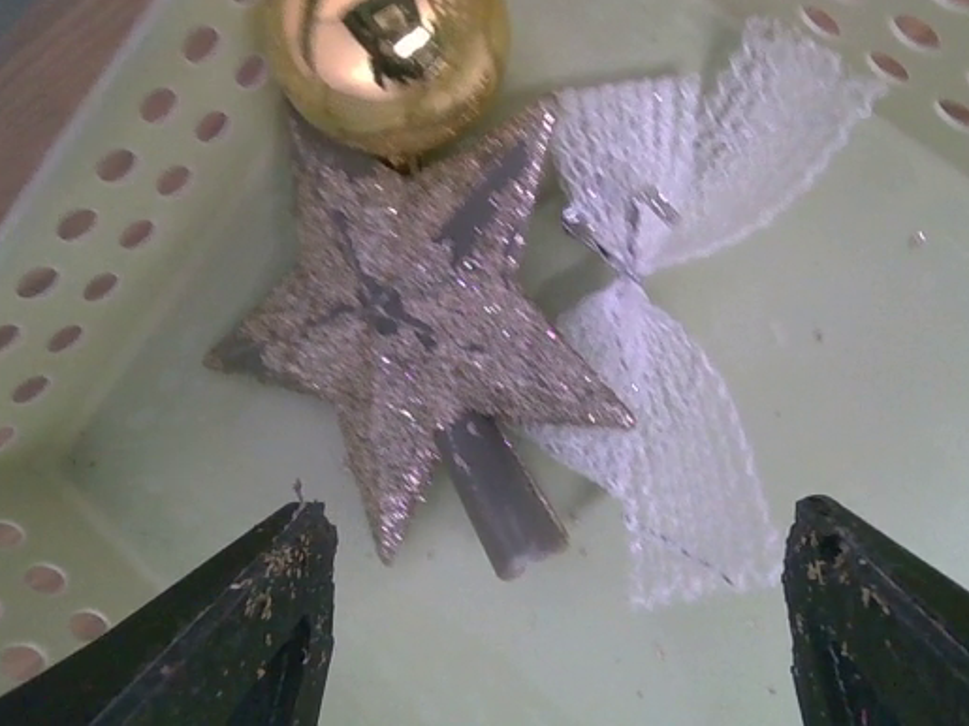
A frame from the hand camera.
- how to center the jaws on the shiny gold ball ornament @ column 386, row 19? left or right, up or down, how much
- Left: 3.2 centimeters, up: 5.7 centimeters
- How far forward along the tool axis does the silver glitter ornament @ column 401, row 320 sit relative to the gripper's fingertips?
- 6.4 centimeters
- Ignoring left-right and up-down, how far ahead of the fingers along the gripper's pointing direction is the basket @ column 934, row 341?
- 6.1 centimeters
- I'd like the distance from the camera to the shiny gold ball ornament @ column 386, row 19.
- 14.0 centimeters
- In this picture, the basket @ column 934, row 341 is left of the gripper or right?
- Right
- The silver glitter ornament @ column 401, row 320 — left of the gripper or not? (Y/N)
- Y
